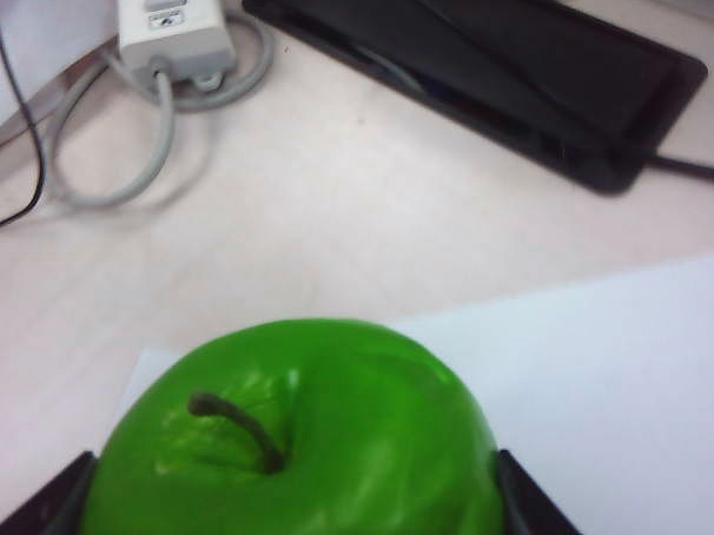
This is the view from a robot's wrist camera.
Question: Sweeping your gaze up the frame from its lower edge, which would you notice first, the apple at (290, 437) or the white power strip at (172, 14)?
a. the white power strip
b. the apple
Answer: b

Question: Suppose I flip the picture like a mirror. Where does the white power strip at (172, 14) land relative to the apple at (290, 437): left or right?
a. left
b. right
Answer: b

Question: From the viewpoint of someone standing in front of the camera but facing toward the lens, on which side, right or left, does the white power strip at (172, 14) sit relative to the apple at (290, 437)?
a. right
b. left
Answer: a

